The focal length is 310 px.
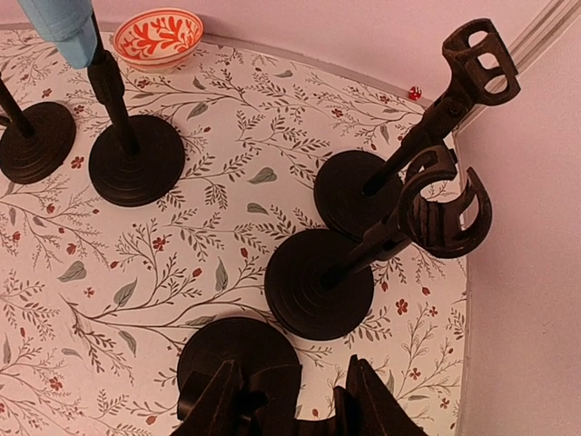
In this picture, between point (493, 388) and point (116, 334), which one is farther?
point (493, 388)

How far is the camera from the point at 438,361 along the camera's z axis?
30.4 centimetres

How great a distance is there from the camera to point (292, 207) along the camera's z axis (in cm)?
33.0

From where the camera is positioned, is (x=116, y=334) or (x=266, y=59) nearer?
(x=116, y=334)

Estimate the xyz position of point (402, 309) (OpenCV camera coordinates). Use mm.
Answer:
(123, 103, 317)

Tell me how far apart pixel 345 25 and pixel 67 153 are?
0.405 metres

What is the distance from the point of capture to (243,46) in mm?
423

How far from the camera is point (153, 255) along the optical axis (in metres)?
0.278

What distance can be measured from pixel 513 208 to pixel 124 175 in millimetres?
476

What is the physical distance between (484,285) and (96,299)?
0.457 meters

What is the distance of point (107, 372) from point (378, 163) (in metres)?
0.373

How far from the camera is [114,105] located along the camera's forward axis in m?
0.210

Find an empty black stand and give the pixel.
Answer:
(238, 363)

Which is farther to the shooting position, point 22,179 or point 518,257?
point 518,257

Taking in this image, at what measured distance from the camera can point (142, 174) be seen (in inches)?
11.40

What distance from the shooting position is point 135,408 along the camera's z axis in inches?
8.75

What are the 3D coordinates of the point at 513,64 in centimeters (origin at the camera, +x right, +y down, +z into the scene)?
(12.9, -8.8, 13.2)

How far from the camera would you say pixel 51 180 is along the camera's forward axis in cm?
27.4
